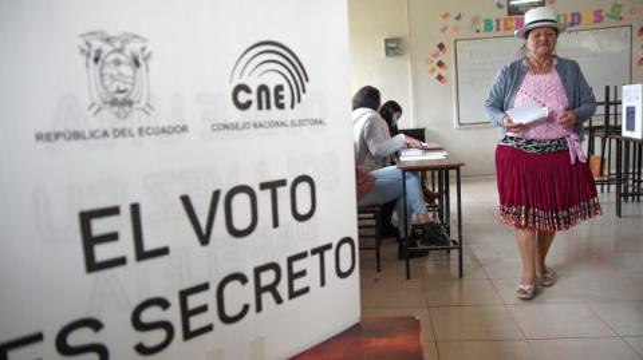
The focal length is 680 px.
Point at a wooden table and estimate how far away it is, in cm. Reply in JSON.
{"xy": [373, 341], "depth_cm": 209.4}
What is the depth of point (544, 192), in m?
3.562
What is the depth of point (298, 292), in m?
1.979
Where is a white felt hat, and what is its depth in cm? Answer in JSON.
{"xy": [540, 20], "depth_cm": 348.9}
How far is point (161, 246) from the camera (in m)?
1.798
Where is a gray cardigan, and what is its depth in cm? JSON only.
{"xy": [515, 80], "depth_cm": 361.3}
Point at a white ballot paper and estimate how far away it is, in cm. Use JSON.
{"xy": [528, 113], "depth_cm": 346.2}
